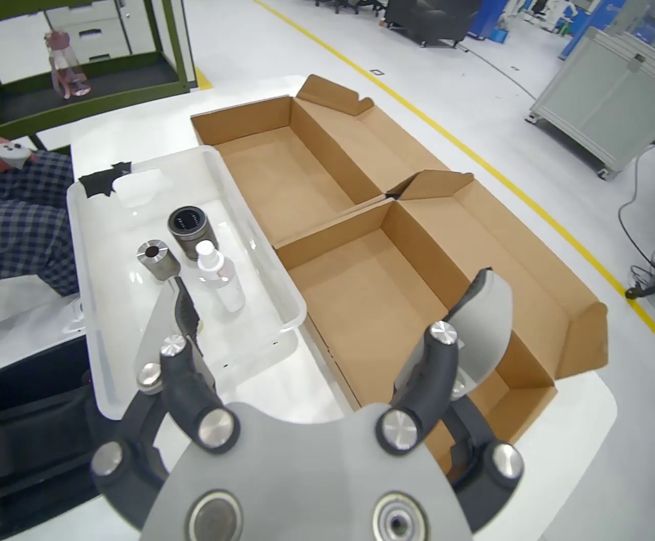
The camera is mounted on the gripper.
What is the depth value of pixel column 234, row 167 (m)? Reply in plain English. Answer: The depth is 0.48 meters.
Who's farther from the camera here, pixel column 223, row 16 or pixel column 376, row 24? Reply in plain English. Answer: Pixel column 376, row 24, it's more distant.
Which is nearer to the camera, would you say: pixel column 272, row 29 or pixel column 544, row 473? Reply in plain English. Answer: Pixel column 544, row 473 is nearer.
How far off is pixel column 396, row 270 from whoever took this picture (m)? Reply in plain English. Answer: The camera is 0.40 meters from pixel column 396, row 270.
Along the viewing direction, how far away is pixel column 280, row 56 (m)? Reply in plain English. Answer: The depth is 2.16 meters.
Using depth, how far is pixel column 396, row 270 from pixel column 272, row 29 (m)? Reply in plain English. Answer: I'd say 3.34 meters.
